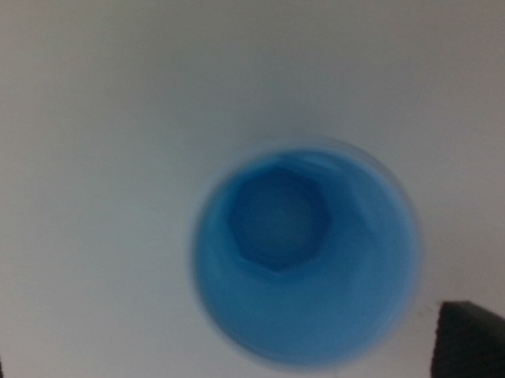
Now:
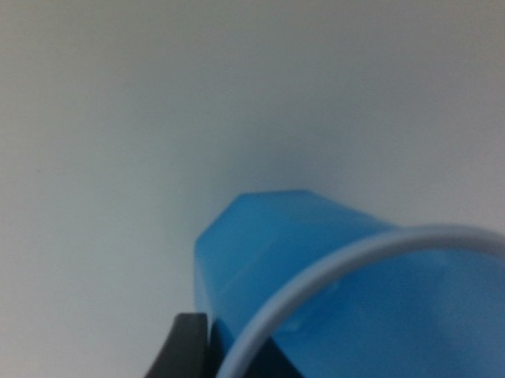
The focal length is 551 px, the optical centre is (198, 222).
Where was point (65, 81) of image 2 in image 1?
[126, 121]
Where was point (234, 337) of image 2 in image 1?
on the gripper
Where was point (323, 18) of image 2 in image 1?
[318, 57]
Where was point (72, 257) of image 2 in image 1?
[138, 258]
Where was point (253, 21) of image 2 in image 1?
[265, 64]
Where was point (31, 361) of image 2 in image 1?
[110, 347]
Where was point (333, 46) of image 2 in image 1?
[328, 77]
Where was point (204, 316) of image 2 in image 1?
on the gripper
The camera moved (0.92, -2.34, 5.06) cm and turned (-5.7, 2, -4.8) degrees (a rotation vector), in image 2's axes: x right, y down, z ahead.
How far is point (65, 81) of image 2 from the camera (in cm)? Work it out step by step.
In image 1: (126, 121)
Lens distortion: small
Corrected for the turn = (126, 121) rotated by (5.7, -2, 4.8) degrees = (116, 56)
Shift in x = 116 − 65 = 51 px
Pixels from centre = 116 − 198 = -82 px
Depth = (focal length × move right − pixels from centre × move ahead) / shift = (551 × 0.92 − (-82) × 5.06) / 51 = (506.92 − (-414.92)) / 51 = 921.84 / 51 = 18.1 cm
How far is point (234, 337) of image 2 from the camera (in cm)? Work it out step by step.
In image 1: it moves with the camera, so can't triangulate
Depth by eye ≈ 10.1 cm
